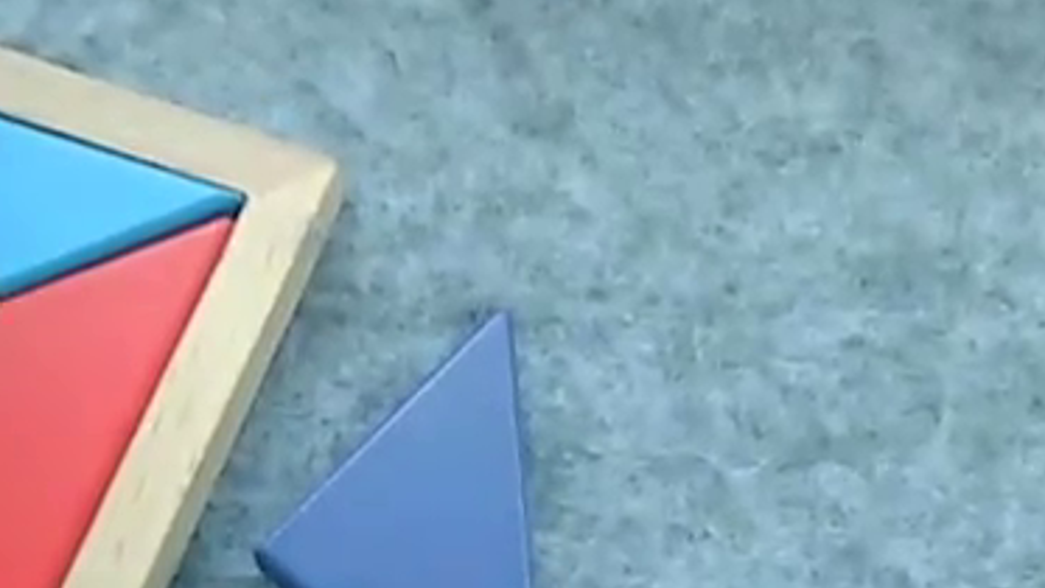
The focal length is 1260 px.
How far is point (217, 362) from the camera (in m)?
0.16
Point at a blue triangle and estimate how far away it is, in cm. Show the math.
Location: (49, 203)
Endpoints: (31, 288), (79, 141)
Size in the image = √((79 − 31)² + (288 − 141)²) = 155 px
True size ≈ 2.2 cm
Depth = focal length × true size ÷ size in the image = 1260 × 2.2 ÷ 155 = 17.9 cm
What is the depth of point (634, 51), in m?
0.19
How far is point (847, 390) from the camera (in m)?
0.18
